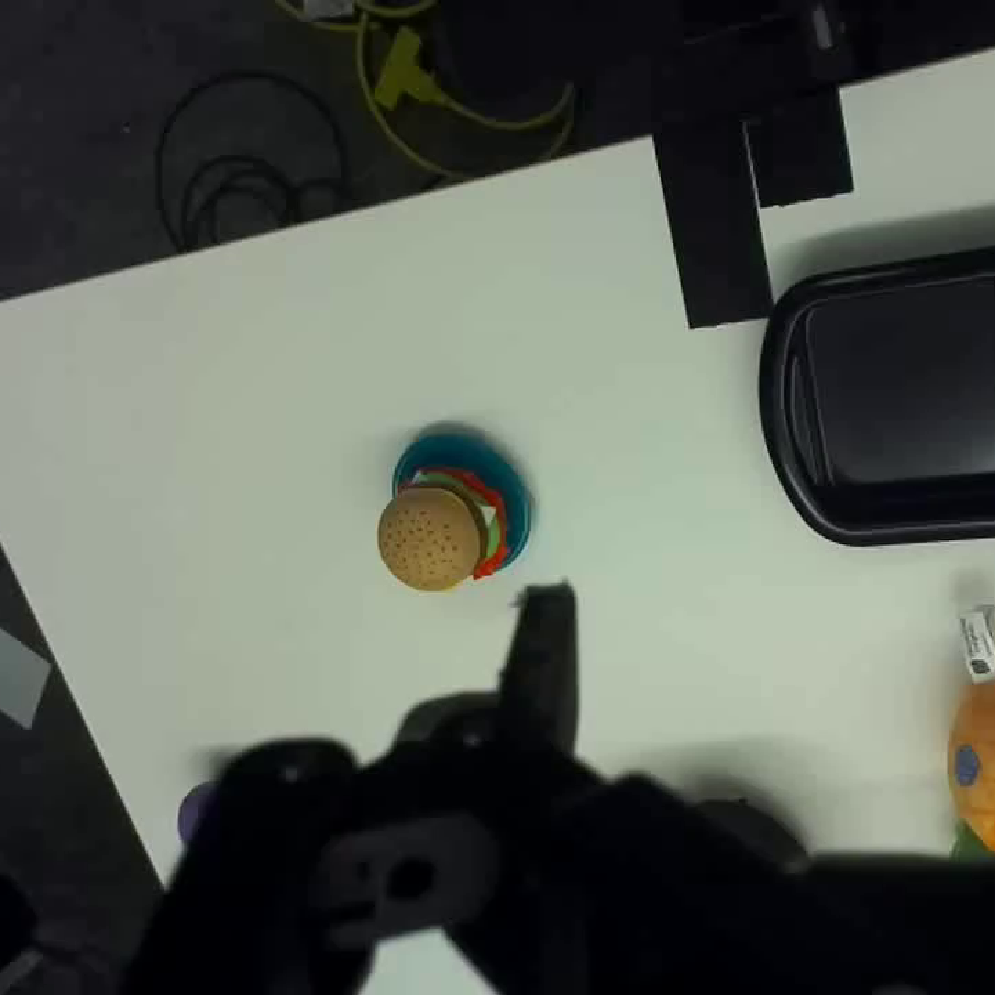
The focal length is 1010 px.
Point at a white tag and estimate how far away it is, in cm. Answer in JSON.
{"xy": [987, 668], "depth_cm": 56.7}
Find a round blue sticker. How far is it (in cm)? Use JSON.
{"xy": [968, 764], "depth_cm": 56.4}
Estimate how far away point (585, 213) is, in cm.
57.8
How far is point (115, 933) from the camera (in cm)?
263.8
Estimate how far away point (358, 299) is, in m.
0.647
